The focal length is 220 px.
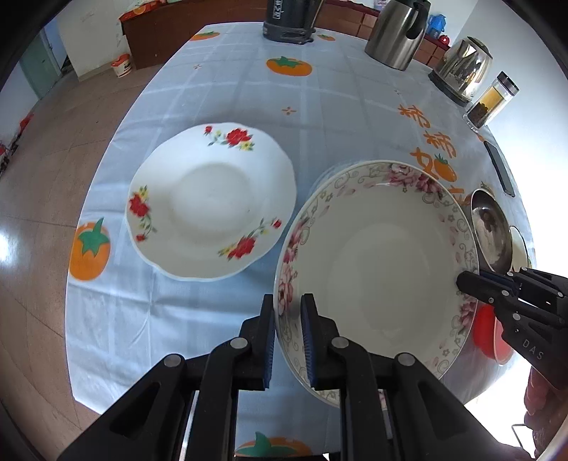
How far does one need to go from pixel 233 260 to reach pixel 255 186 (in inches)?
3.44

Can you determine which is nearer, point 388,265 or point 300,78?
point 388,265

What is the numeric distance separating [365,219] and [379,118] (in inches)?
10.29

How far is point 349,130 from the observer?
0.900 ft

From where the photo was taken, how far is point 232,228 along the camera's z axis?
21.3cm

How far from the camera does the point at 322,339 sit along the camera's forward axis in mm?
80

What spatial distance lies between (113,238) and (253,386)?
0.24 meters

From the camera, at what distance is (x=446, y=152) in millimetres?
299

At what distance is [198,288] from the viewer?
0.643 ft

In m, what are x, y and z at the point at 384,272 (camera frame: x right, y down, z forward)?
(0.073, 0.021, 0.150)

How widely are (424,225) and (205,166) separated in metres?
0.23

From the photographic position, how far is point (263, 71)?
30.2cm

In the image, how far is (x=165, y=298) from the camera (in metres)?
0.19

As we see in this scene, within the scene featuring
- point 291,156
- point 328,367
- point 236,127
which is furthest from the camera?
point 291,156

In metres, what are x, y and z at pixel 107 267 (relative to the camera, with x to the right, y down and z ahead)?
(-0.206, 0.027, 0.188)

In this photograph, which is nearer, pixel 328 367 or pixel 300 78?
pixel 328 367

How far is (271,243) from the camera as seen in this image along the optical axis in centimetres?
18.5

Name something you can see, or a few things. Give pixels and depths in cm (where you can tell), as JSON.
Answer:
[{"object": "red-flowered plate", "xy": [213, 205], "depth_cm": 21.9}, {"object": "pink-flowered plate", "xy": [376, 269], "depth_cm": 14.9}, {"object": "tablecloth", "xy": [220, 106], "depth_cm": 26.4}, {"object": "steel bowl", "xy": [491, 231]}]
